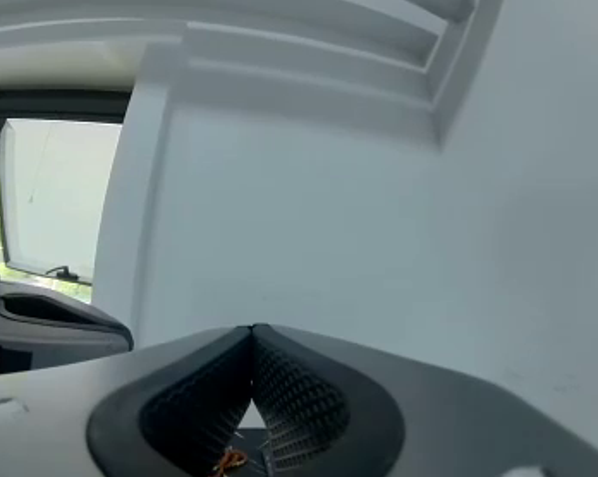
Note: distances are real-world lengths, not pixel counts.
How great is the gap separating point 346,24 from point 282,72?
301 millimetres

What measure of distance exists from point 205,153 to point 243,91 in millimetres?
219

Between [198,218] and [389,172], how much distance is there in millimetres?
573

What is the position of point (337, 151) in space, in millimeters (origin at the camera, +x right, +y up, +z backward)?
(116, 247, -728)

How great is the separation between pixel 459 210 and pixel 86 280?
4.960 ft

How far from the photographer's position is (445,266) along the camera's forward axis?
821 mm

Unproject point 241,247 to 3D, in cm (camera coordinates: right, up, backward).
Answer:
(-14.4, -2.6, -64.7)

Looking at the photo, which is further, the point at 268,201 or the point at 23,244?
the point at 23,244

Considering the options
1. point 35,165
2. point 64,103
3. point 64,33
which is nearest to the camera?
point 64,33

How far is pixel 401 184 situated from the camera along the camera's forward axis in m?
0.785

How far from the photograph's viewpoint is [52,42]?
1.368 ft

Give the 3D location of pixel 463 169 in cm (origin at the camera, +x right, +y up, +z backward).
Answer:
(51.0, 19.7, -73.8)

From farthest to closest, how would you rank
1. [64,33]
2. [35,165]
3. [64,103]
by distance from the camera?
[35,165] → [64,103] → [64,33]

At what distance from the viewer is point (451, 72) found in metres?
0.715

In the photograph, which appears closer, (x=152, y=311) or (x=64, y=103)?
(x=152, y=311)

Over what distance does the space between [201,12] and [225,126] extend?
420 mm

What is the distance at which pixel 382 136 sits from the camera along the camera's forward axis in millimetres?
773

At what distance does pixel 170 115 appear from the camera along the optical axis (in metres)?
0.593

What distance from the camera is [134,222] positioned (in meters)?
0.539

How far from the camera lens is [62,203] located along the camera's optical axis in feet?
2.860

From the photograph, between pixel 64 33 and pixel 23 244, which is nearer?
pixel 64 33

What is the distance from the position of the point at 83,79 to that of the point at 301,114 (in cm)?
83.0

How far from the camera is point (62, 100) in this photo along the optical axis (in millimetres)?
671
